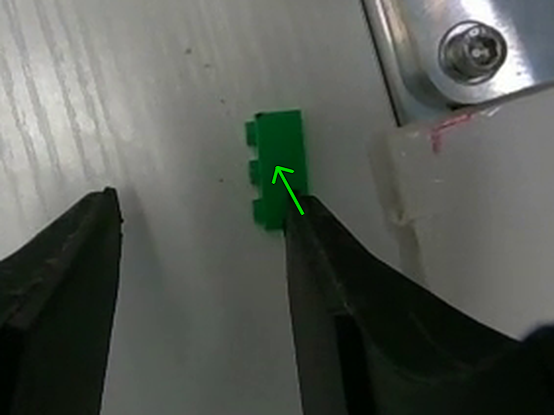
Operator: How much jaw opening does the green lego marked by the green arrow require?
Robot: 1.2 cm
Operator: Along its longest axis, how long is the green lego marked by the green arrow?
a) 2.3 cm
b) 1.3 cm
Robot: a)
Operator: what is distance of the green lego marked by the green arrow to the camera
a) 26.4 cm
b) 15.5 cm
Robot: b)
